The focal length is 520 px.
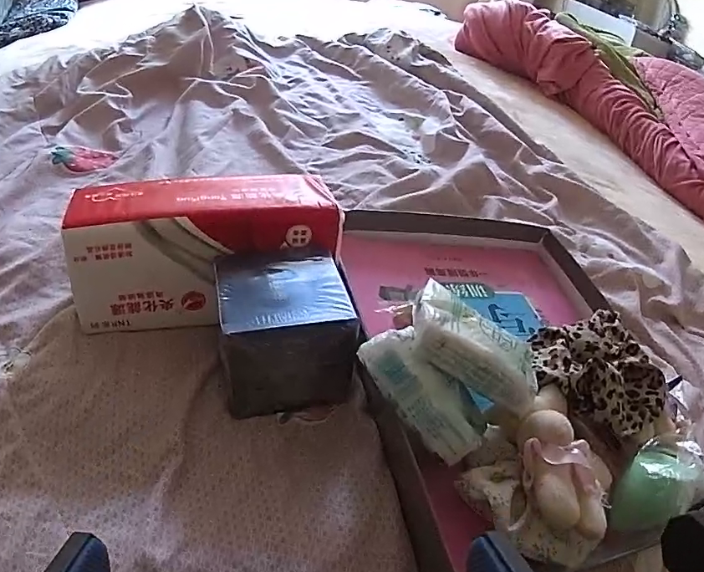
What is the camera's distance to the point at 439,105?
71.4 centimetres

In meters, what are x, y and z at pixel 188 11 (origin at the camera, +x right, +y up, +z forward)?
(-0.244, 0.464, 0.727)

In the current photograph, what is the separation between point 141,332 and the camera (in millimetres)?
327

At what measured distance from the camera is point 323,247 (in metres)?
0.33

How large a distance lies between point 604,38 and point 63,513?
5.267 ft

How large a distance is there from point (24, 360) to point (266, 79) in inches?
20.57

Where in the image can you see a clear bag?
[657,482]

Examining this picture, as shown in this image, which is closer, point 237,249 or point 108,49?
point 237,249

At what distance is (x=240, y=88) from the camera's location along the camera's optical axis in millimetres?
655

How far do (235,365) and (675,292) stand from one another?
1.535 ft

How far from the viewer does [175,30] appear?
700 millimetres

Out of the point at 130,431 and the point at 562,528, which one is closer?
the point at 562,528

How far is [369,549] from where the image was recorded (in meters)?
0.23

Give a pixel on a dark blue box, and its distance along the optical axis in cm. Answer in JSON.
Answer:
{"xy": [284, 333], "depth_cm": 26.7}

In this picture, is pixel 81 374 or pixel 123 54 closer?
pixel 81 374

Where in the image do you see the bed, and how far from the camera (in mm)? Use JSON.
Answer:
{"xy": [213, 523], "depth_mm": 227}

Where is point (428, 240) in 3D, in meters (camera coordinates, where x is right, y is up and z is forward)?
(0.067, 0.041, 0.448)

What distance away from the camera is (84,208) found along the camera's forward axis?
0.964ft

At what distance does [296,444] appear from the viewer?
28.1cm
